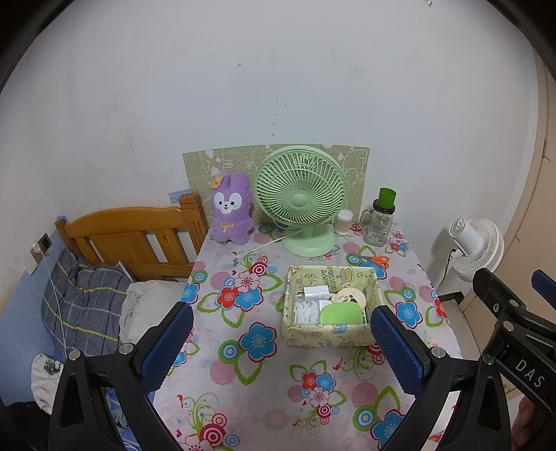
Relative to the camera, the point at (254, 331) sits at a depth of 45.0 centimetres.
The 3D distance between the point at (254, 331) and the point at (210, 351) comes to 11.3 centimetres.
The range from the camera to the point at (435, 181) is 64.5 centimetres.
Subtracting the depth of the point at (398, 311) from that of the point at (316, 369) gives -8.7 centimetres.
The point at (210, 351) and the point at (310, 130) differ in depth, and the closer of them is the point at (210, 351).
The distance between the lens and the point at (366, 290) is 46.6 centimetres.
